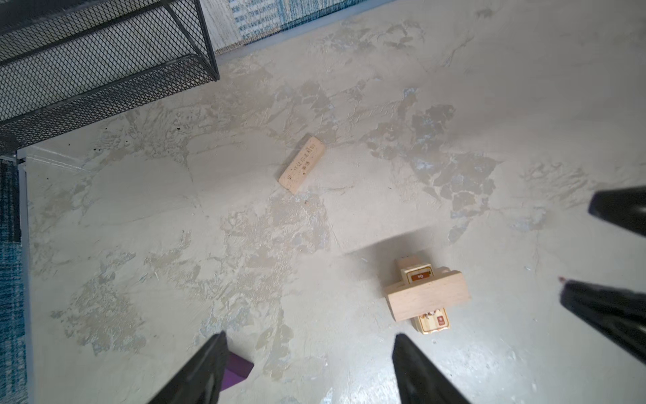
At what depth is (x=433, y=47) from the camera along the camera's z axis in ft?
1.078

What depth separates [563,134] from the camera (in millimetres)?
291

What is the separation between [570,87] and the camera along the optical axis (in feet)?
0.987

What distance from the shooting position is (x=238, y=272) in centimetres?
29.6

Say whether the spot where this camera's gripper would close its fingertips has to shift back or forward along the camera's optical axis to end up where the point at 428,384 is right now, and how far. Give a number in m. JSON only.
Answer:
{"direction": "back", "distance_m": 0.028}

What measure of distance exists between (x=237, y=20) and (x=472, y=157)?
0.383m

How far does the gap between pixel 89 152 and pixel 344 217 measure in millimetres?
399

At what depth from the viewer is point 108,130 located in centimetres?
35.3

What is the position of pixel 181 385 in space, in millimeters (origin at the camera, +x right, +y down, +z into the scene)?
(-36, 51, 64)

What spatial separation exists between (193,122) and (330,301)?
30.7 centimetres

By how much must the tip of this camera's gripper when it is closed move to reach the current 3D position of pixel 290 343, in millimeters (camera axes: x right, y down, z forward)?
(-24, 119, 182)

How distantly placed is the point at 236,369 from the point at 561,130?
48.6cm

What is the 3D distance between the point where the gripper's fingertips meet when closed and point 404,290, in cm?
16.3

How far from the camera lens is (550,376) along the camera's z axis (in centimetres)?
24.8

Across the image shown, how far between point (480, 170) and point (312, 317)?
0.277 metres

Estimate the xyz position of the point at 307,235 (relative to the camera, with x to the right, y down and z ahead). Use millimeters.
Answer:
(-4, 50, 297)

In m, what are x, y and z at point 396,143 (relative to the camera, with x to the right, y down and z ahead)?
(0.117, -0.065, 0.308)

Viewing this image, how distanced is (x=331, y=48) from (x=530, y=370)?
0.452 m

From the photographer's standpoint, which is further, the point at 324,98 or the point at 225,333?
the point at 324,98

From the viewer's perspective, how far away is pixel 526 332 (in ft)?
0.843

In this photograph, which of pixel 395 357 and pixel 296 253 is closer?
pixel 395 357

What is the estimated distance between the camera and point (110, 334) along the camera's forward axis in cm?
29.7

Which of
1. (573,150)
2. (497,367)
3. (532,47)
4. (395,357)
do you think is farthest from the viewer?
(532,47)

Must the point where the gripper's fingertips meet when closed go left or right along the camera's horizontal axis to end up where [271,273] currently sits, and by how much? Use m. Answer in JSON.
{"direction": "left", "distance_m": 0.050}

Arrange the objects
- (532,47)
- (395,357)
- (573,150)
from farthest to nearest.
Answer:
(532,47) → (573,150) → (395,357)

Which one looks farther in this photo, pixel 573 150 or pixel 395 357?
pixel 573 150

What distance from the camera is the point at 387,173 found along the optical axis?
302 millimetres
